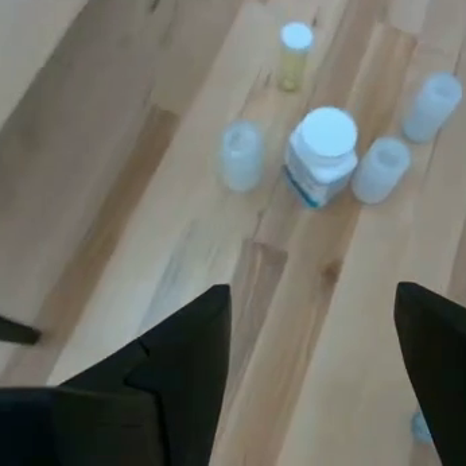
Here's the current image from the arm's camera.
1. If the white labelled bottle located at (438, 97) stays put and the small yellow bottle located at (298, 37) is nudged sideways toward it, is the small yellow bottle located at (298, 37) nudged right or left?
right
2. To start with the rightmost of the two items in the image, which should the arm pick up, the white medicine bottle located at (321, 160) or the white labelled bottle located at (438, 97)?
the white labelled bottle
